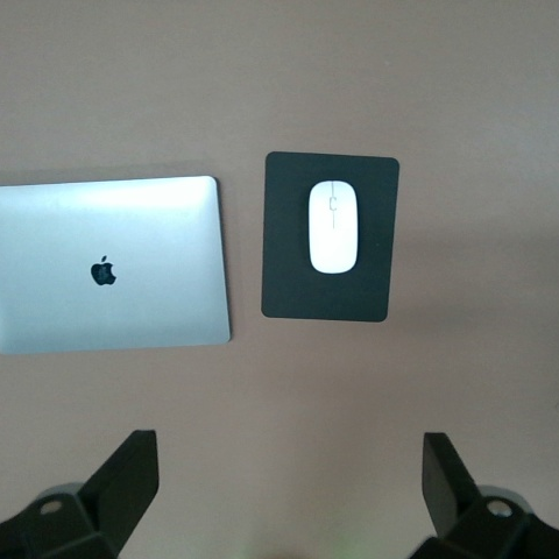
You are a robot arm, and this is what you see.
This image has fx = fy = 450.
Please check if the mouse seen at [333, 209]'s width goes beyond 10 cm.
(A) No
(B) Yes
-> A
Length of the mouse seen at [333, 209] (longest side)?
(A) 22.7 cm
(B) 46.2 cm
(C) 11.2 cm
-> C
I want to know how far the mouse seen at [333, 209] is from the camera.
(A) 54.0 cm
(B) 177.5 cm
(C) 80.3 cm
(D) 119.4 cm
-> A
